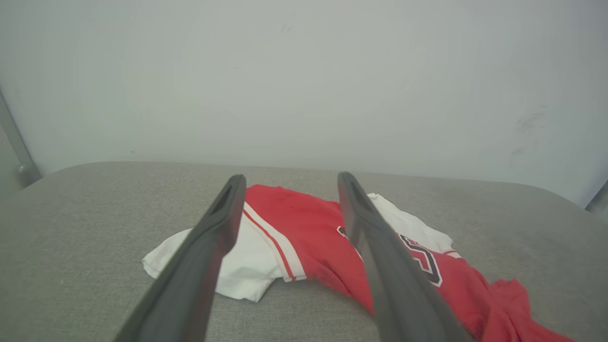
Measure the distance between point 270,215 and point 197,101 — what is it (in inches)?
15.45

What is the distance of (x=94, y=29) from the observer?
0.466 m

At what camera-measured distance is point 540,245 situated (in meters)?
0.330

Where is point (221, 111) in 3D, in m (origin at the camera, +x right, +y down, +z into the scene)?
(-0.200, -0.126, 0.568)

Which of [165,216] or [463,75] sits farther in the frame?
[463,75]

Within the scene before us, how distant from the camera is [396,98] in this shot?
592 millimetres

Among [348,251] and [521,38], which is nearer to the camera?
[348,251]

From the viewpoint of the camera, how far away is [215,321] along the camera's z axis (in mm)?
197

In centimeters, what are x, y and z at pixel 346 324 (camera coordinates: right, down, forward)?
(4.0, 14.7, 20.9)

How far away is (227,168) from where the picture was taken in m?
0.452

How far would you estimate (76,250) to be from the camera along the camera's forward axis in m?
0.242

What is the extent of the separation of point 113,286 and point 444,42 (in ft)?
2.416

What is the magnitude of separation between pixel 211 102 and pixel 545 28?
2.804 ft

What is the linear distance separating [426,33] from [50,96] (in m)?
0.895

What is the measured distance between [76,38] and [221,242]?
0.671 metres

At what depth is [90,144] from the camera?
22.72 inches

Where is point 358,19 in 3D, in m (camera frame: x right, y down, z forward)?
(0.124, -0.316, 0.505)

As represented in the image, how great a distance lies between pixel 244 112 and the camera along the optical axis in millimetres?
574

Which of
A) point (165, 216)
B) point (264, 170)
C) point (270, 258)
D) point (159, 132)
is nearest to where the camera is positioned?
point (270, 258)

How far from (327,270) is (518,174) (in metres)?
0.881

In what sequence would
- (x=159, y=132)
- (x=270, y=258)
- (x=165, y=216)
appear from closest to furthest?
(x=270, y=258) → (x=165, y=216) → (x=159, y=132)

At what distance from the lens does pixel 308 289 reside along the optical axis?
0.765ft

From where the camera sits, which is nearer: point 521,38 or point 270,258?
point 270,258
